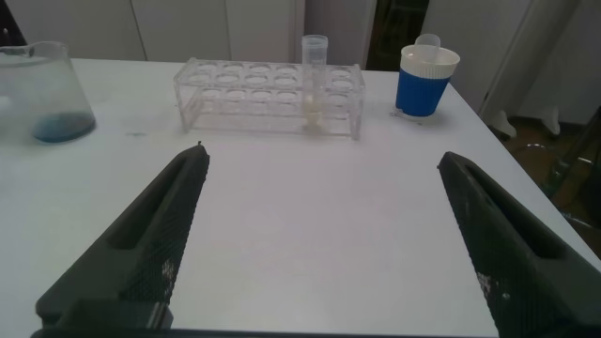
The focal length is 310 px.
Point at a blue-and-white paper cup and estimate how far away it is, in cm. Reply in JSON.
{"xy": [424, 74], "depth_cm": 40.7}
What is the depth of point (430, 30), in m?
1.444
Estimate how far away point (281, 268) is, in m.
0.262
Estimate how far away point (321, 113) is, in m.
0.402
